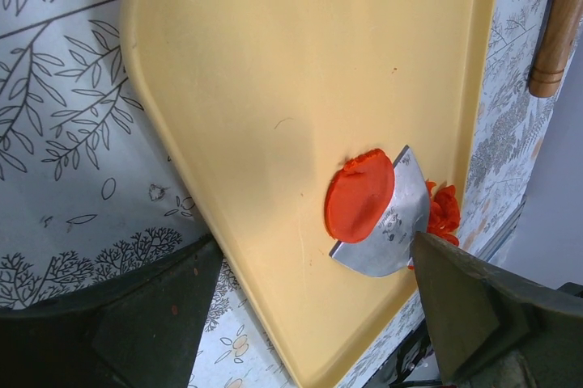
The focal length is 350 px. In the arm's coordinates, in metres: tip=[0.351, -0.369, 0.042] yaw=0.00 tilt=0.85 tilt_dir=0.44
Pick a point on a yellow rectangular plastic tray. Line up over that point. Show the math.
Yellow rectangular plastic tray: pixel (285, 84)
Where the gripper would land: (272, 215)
Offset right in the picture: about 0.011 m
Offset up in the picture: about 0.060 m
Picture right, in the arm's axes = (cos(yaw), sin(yaw)) = (cos(0.00), sin(0.00)) = (1.000, 0.000)
Picture up, in the arm's axes = (-sin(yaw), cos(yaw)) = (0.000, 1.000)
Move = offset right * picture right + offset up * picture up = 0.011 * (1.000, 0.000) + 0.060 * (0.000, 1.000) = (0.011, 0.060) m
Target = tip + move = (0.351, -0.369) + (0.011, 0.060) = (0.362, -0.309) m
Length of the move = sqrt(0.011^2 + 0.060^2) = 0.061 m
Lined up before the move (within 0.02 m)? 0.061 >= 0.02, so no
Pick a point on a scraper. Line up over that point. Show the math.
Scraper: pixel (378, 256)
Where the gripper would land: (272, 215)
Offset right in the picture: about 0.085 m
Offset up in the picture: about -0.073 m
Picture right, in the arm's axes = (cos(yaw), sin(yaw)) = (cos(0.00), sin(0.00)) = (1.000, 0.000)
Picture up, in the arm's axes = (-sin(yaw), cos(yaw)) = (0.000, 1.000)
Move = offset right * picture right + offset up * picture up = 0.085 * (1.000, 0.000) + (-0.073) * (0.000, 1.000) = (0.085, -0.073) m
Target = tip + move = (0.351, -0.369) + (0.085, -0.073) = (0.436, -0.442) m
Length of the move = sqrt(0.085^2 + (-0.073)^2) = 0.112 m
Lined up before the move (within 0.02 m)? 0.112 >= 0.02, so no
